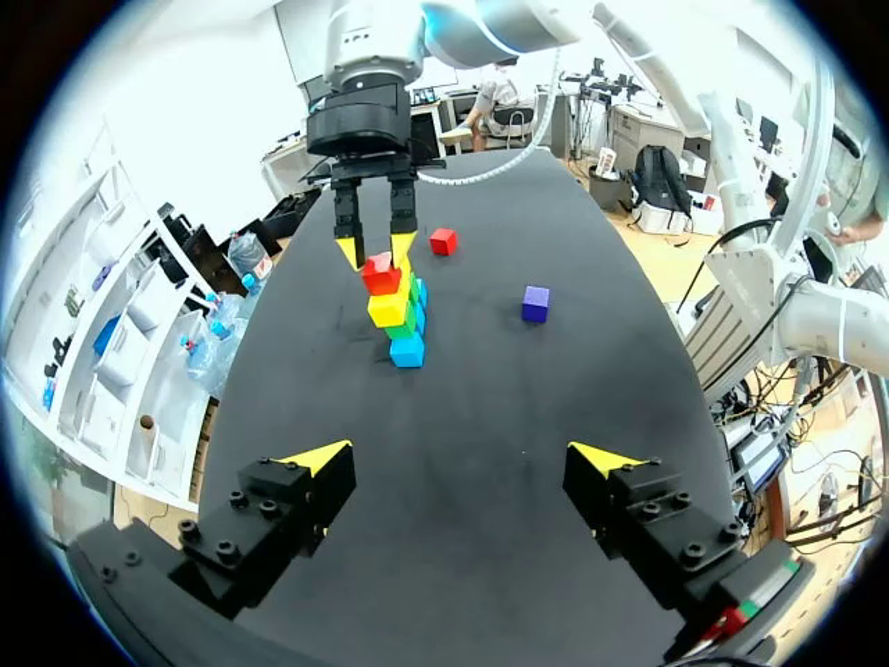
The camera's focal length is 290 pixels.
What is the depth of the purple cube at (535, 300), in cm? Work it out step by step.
Actual size ≈ 4.2 cm
Edges: (534, 321), (536, 287)
Size in the image = √((536 − 534)² + (321 − 287)²) = 34 px
Depth = focal length × actual size / size in the image = 290 × 4.2 / 34 = 35.8 cm
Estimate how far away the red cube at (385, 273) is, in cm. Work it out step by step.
Actual size ≈ 3.7 cm
Edges: (363, 280), (399, 269)
Size in the image = √((399 − 363)² + (280 − 269)²) = 38 px
Depth = focal length × actual size / size in the image = 290 × 3.7 / 38 = 28.2 cm
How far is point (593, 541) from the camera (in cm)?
20.0
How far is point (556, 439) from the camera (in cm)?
26.6
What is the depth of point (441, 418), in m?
0.298
